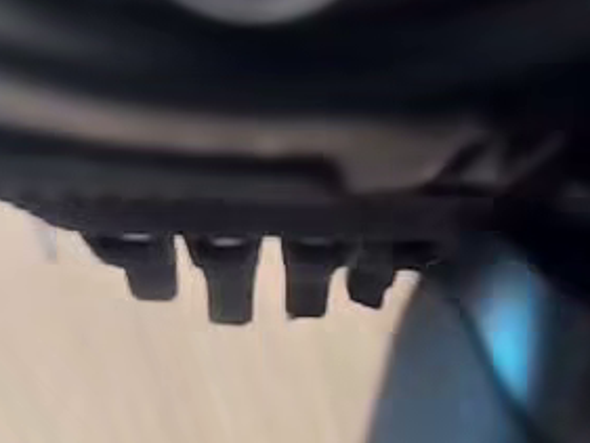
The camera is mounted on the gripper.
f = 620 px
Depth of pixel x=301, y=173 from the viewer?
About 6.3 centimetres
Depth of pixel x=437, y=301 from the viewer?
About 6.1 centimetres
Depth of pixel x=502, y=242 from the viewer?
About 5.9 centimetres
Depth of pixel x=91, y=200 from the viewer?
About 7.3 centimetres
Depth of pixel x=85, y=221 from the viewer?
About 7.9 centimetres
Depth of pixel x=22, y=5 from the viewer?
About 6.0 centimetres
